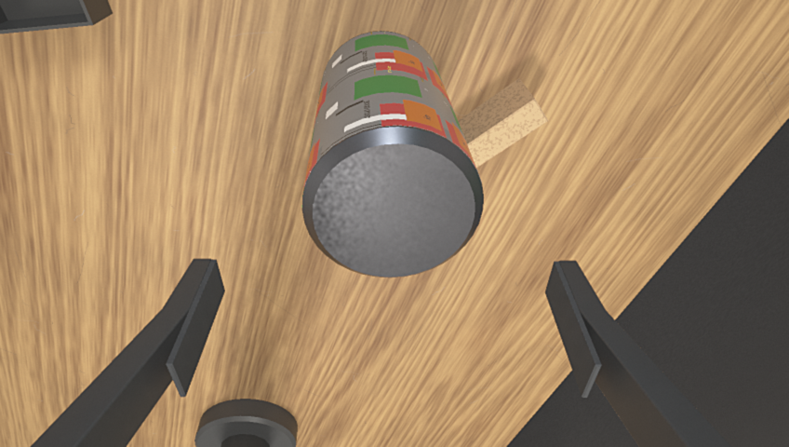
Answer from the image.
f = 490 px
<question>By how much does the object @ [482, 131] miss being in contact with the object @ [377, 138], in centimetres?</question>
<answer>1.1</answer>
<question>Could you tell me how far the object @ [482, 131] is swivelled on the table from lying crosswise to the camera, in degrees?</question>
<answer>37</answer>
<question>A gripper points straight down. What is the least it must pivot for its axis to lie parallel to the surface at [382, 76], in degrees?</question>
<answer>0</answer>
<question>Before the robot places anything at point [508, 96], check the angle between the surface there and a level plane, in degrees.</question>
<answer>90</answer>
